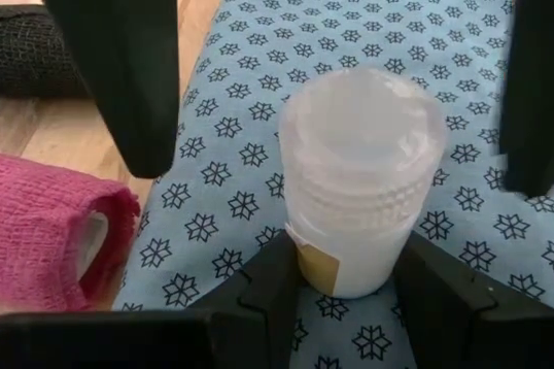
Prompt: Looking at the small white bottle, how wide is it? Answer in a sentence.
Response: For the small white bottle, the width is 1.3 inches.

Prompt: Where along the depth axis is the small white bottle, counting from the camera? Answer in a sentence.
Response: Relative to the camera, the small white bottle sits at a depth of 2.5 inches.

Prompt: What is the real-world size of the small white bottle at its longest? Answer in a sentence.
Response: The longest side of the small white bottle is approximately 2.3 inches.

